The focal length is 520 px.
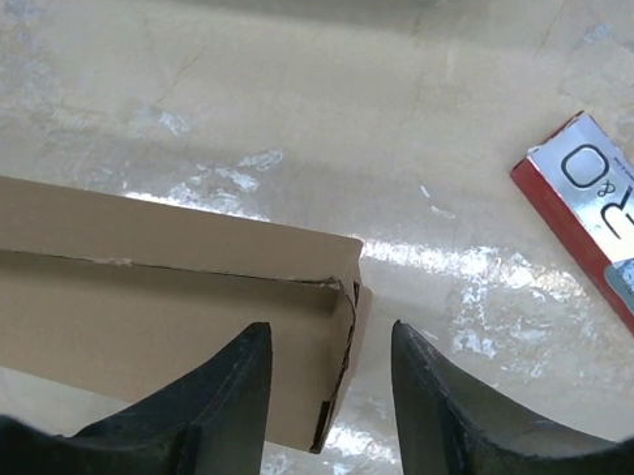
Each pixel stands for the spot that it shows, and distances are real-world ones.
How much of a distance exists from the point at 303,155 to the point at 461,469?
0.321 m

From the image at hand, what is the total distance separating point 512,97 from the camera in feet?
1.176

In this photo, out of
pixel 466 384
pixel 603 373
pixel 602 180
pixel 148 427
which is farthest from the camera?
pixel 603 373

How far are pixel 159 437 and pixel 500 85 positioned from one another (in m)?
0.355

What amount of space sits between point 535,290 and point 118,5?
0.373 meters

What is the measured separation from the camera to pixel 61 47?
1.340ft

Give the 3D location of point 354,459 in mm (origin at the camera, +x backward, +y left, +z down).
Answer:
(-341, -25, 152)

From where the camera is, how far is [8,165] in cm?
40.2

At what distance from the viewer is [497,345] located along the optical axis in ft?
1.111

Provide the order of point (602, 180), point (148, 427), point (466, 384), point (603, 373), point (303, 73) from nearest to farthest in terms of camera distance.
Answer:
point (148, 427) < point (466, 384) < point (602, 180) < point (603, 373) < point (303, 73)

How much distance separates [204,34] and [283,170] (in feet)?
0.398

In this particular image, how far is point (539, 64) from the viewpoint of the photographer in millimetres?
359

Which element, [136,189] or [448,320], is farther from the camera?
[136,189]

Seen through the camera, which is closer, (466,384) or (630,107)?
(466,384)

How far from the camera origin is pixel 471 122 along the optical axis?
1.181ft

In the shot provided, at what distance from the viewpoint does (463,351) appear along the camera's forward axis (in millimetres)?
341

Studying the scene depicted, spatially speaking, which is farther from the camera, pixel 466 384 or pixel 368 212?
pixel 368 212

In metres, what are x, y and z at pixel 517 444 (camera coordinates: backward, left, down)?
(-0.062, -0.025, 0.026)

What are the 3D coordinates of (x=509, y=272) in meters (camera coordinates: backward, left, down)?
(-0.344, -0.131, 0.024)

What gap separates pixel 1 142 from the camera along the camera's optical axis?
405 mm

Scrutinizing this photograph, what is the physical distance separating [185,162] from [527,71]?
25.2cm

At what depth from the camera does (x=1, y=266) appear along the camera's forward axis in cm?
20.5

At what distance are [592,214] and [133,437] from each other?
0.998 feet
